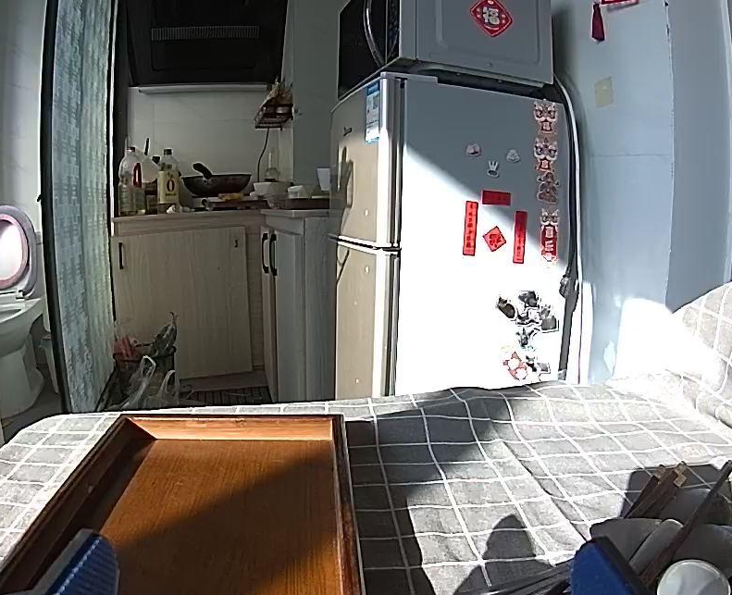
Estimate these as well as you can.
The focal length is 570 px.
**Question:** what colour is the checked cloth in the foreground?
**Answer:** It's grey with white grid lines.

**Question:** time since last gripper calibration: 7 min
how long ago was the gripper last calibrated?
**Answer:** 7 min ago.

**Question:** I'd like the distance from the camera to the fridge at (455, 236). Tell me briefly.
**Answer:** Looks like 101.2 centimetres.

**Question:** What is the direct line distance between pixel (510, 153) and the empty wooden tray at (242, 551)? Tell me briefly.
**Answer:** Around 90.7 centimetres, point to point.

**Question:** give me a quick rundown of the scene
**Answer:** It's a small sunlit room with a grid-patterned cloth up front, holding a wooden tray on the left and some utensils on the right. Behind it there's a fridge with a microwave on top and a kitchen counter with bottles and a pan. A toilet is partly visible at the far left.

**Question:** So which is further, the empty wooden tray at (242, 551) or pixel (167, 74)? Tell me briefly.
**Answer:** I'd go with pixel (167, 74).

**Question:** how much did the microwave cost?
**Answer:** Can't tell from the photo.

